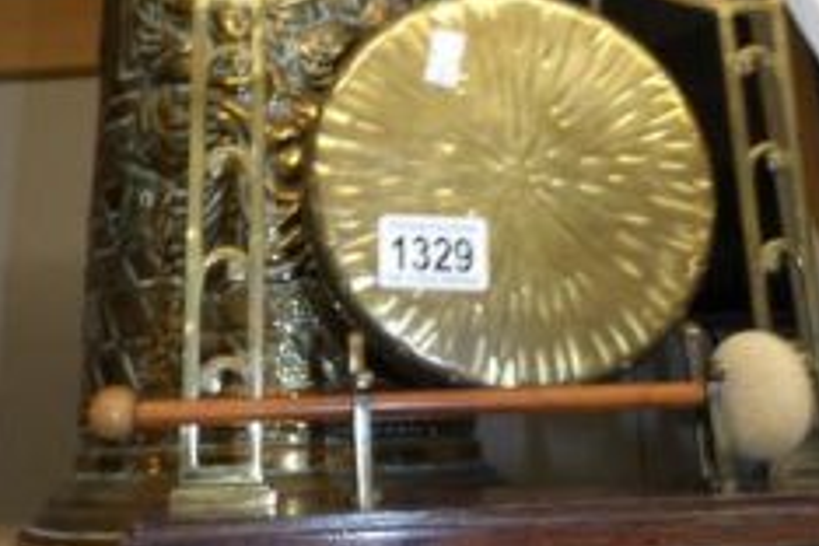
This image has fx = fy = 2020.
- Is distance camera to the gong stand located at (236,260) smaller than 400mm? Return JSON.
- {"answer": false}
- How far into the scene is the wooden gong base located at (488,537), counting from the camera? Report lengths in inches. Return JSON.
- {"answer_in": 29.1}
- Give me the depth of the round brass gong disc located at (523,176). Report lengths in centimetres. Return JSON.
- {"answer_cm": 91.2}
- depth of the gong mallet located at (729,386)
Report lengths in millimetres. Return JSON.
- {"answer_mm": 852}
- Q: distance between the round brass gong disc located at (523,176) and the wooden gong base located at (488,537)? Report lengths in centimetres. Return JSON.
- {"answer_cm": 21.3}
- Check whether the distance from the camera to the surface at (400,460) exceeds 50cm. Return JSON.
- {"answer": true}
